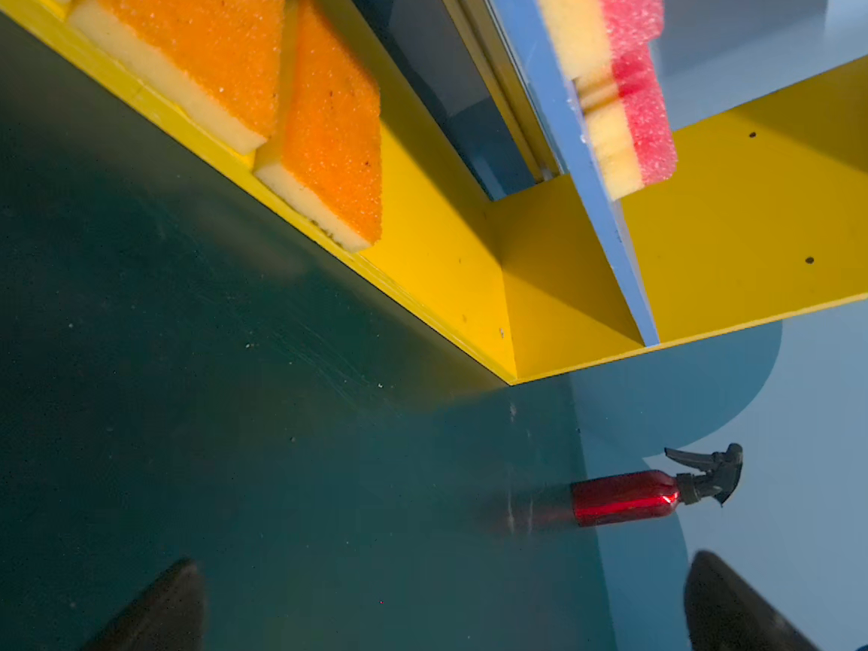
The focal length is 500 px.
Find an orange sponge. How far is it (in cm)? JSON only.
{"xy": [317, 164], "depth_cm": 22.0}
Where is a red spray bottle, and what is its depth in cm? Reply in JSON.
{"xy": [633, 496], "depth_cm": 55.9}
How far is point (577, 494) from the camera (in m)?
0.58
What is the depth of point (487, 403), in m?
0.41
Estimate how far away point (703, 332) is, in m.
0.41
